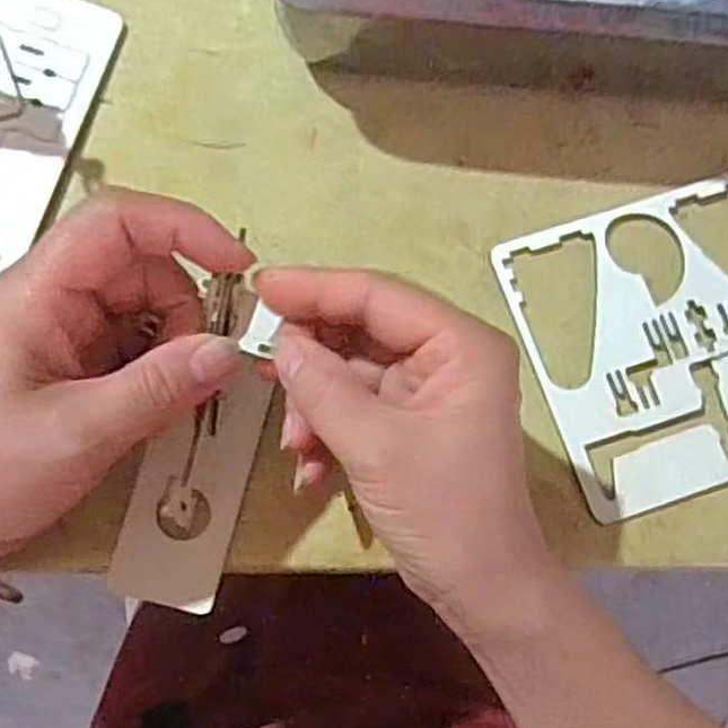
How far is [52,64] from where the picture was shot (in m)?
0.409

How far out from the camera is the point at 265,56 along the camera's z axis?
425 millimetres

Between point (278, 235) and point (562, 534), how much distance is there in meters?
0.191

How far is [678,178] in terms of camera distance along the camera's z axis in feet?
1.431

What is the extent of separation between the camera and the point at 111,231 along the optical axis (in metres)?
0.280

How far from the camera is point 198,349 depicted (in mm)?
290

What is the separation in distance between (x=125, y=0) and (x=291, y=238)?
14.0 centimetres

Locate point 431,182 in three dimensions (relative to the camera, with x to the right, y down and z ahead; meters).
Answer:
(0.032, -0.078, 0.413)

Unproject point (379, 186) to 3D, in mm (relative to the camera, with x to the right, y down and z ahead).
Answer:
(7, -76, 409)

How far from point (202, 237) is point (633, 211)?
22.7 centimetres

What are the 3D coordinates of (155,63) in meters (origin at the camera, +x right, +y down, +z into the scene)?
(-0.098, -0.131, 0.420)

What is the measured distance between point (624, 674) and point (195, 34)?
0.350 meters

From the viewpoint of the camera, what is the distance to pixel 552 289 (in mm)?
397

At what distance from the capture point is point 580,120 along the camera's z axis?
1.412ft

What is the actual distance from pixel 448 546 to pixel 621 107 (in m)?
0.274

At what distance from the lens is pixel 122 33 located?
42.4cm

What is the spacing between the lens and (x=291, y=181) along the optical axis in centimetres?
40.4
